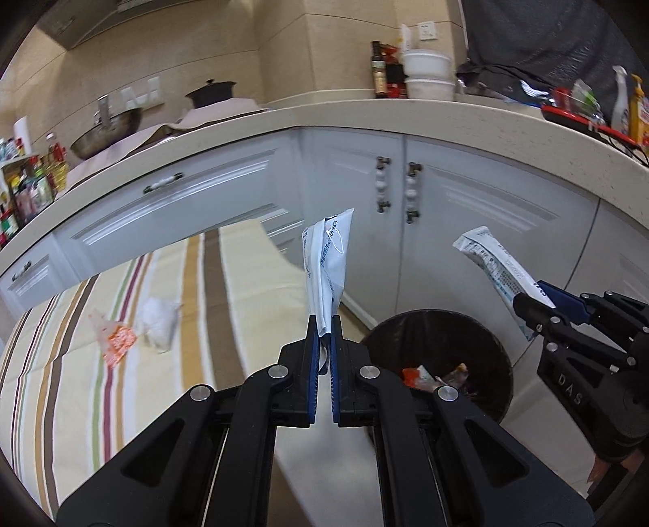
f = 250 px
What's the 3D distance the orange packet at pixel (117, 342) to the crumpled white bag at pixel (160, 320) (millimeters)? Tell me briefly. ~78 mm
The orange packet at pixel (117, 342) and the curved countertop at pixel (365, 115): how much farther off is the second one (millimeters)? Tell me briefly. Around 213 mm deeper.
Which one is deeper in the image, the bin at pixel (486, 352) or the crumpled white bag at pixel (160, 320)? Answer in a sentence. It would be the bin.
